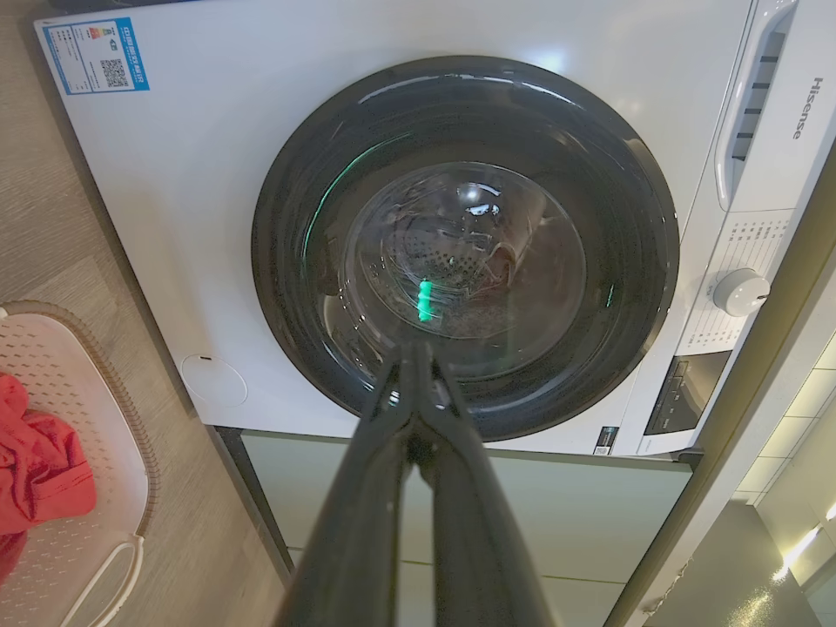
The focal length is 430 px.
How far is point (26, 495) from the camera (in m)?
0.394
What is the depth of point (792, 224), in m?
0.430
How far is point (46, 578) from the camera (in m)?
0.391
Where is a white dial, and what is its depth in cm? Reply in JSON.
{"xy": [740, 291], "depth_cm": 46.6}
